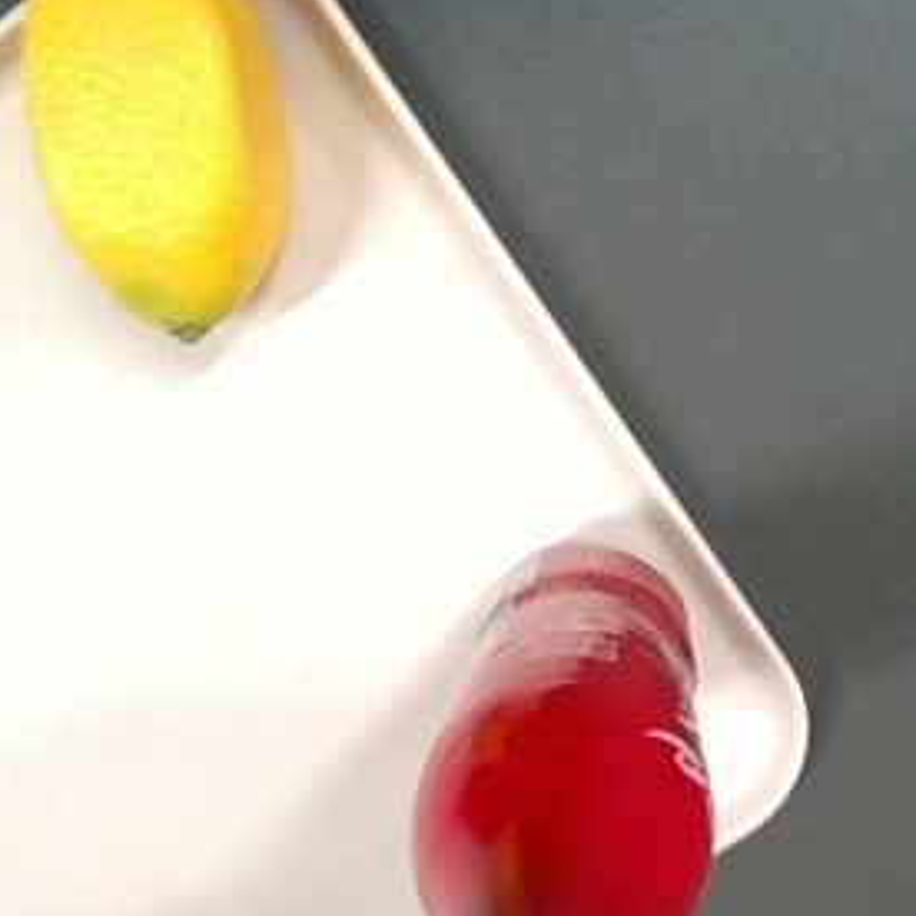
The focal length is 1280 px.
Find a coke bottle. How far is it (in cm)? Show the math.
Pixel: (565, 788)
Endpoints: (419, 884), (701, 884)
Apparent span = 701 − 419 = 282 px
Physical span ≈ 4.1 cm
Distance = focal length × physical span ÷ apparent span = 1280 × 4.1 ÷ 282 = 18.6 cm
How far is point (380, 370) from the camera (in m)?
0.314
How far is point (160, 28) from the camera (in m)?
0.250
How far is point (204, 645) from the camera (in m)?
0.332
